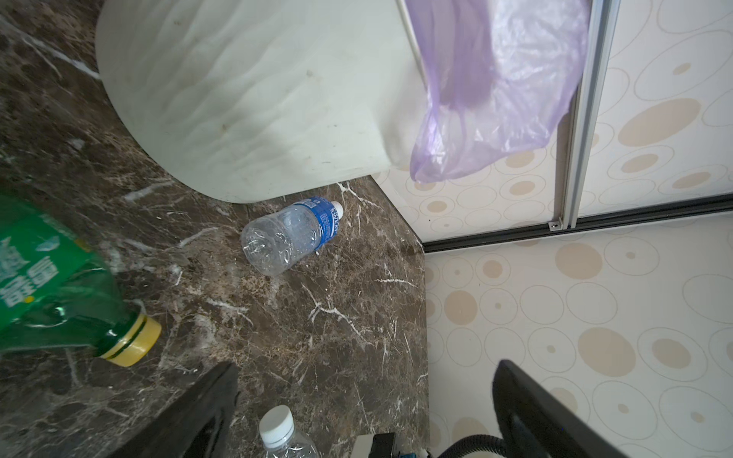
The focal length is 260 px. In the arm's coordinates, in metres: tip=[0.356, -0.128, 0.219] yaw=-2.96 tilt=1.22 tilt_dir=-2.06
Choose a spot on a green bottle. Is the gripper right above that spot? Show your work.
Green bottle: pixel (62, 304)
Where the gripper would land: (142, 358)
Gap right in the image ≈ -0.048 m
Gap up in the image ≈ 0.028 m
Image right, in the arm's axes = (cos(yaw), sin(yaw)) = (cos(-2.96), sin(-2.96)) = (-0.984, -0.181)
Image up, in the arm's axes = (-sin(yaw), cos(yaw)) = (0.181, -0.984)
Move = gap right · image right + gap up · image up = -0.048 · (-0.984, -0.181) + 0.028 · (0.181, -0.984) = (0.052, -0.019) m
Target = tip + move = (0.356, -0.128) + (0.052, -0.019) = (0.408, -0.147) m
Length of the move = √(0.052² + (-0.019)²) = 0.055 m
Lined up (within 0.02 m)? 0.055 ≥ 0.02, so no
